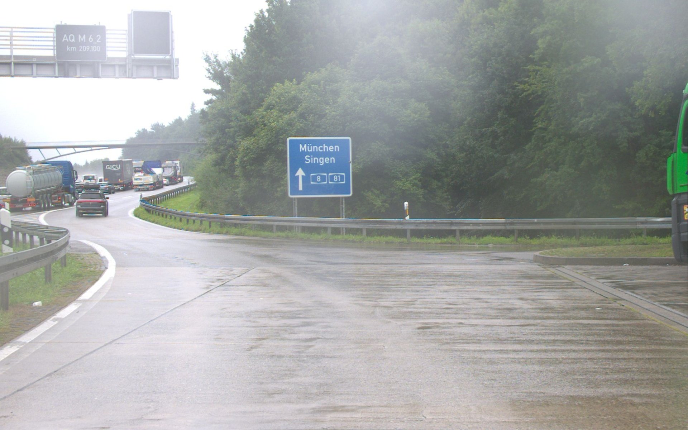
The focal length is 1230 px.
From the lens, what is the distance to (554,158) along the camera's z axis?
5697cm

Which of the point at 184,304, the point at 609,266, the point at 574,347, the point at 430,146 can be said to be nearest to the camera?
the point at 574,347

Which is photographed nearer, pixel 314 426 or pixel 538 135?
pixel 314 426

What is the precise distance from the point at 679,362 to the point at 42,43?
118ft

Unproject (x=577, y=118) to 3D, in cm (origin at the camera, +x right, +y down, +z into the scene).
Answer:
(1009, -394, 5265)

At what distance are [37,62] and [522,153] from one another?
79.8 feet

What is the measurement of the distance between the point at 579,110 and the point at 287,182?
42.1 feet

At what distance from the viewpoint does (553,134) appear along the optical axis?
188 feet

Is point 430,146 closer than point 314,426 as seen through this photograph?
No

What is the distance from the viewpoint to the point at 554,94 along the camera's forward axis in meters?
56.4

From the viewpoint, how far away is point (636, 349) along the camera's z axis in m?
11.7

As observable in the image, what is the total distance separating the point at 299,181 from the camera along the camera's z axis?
46511 mm

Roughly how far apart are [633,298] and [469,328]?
4.86 metres

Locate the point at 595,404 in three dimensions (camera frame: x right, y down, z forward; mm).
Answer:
(1806, 1371, 8723)

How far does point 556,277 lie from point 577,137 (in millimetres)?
31416

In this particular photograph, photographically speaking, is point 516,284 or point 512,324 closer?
point 512,324

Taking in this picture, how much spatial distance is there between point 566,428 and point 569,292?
34.7ft

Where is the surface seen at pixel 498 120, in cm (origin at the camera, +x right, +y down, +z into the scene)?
(846, -485, 6626)

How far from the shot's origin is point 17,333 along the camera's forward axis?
1281cm

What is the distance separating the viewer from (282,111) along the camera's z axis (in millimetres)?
53399

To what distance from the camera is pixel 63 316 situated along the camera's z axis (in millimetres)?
14488

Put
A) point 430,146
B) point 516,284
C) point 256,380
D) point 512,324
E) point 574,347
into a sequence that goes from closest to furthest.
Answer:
point 256,380 < point 574,347 < point 512,324 < point 516,284 < point 430,146

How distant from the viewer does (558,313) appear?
603 inches
